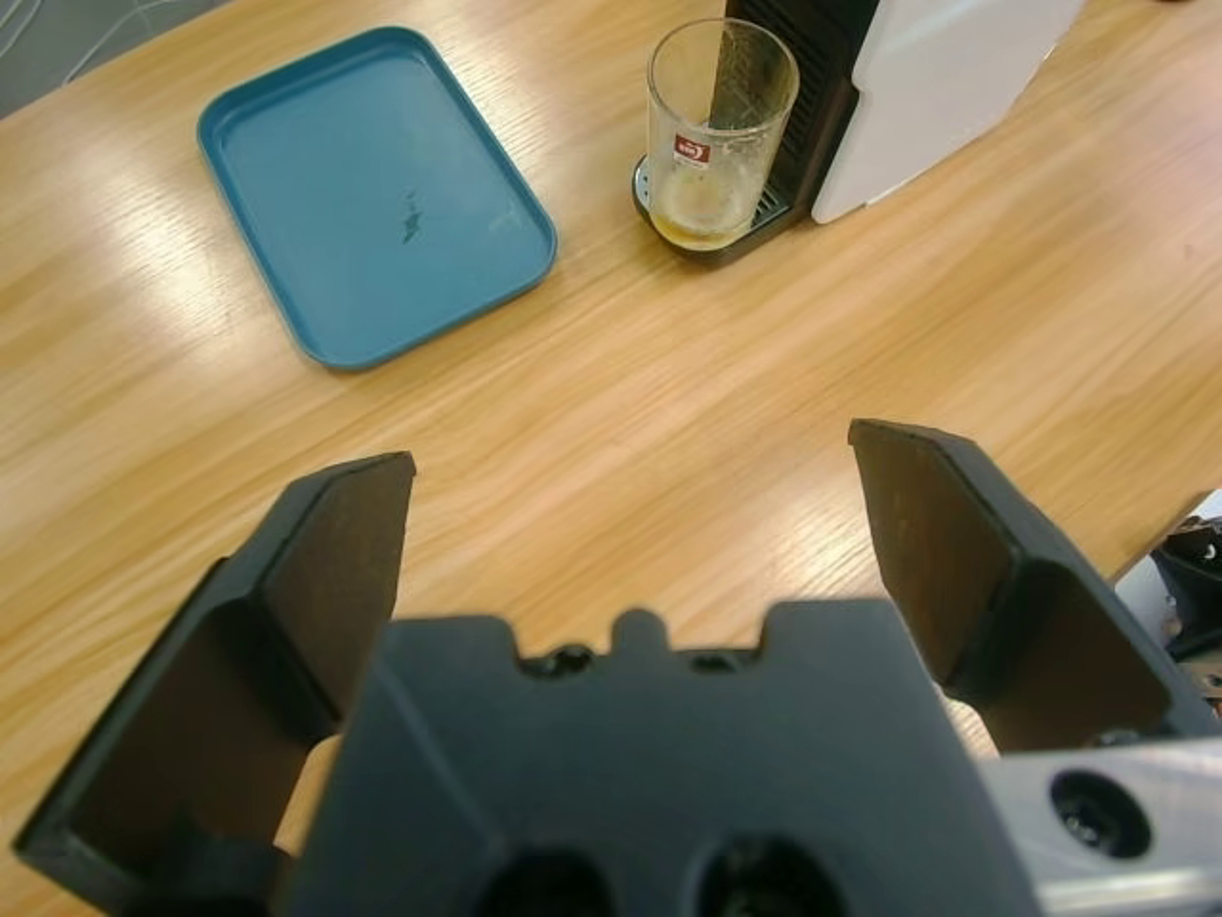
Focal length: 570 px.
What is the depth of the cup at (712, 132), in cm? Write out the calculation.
Real size ≈ 6.6 cm
Edges: (650, 111), (775, 155)
Size in pixels = √((775 − 650)² + (155 − 111)²) = 133 px
Depth = focal length × real size / size in pixels = 570 × 6.6 / 133 = 28.3 cm
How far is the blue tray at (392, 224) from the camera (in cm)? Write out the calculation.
Real size ≈ 17.2 cm
Edges: (254, 252), (490, 134)
Size in pixels = √((490 − 254)² + (252 − 134)²) = 264 px
Depth = focal length × real size / size in pixels = 570 × 17.2 / 264 = 37.1 cm
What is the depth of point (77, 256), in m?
0.358
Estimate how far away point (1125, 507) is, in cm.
33.1
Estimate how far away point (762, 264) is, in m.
0.368
